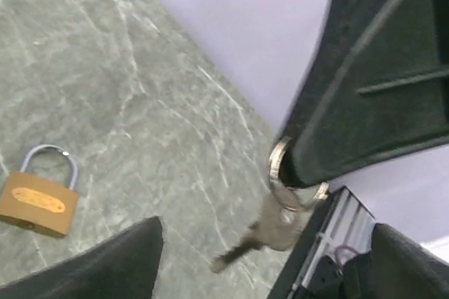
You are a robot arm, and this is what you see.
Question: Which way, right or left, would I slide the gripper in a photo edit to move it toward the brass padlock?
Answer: Left

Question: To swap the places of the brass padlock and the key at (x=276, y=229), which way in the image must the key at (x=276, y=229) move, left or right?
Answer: Left

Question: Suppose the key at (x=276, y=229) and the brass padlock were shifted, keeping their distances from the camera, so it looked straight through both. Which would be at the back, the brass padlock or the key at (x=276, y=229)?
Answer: The brass padlock

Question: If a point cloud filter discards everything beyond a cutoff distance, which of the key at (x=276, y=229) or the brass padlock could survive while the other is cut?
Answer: The key

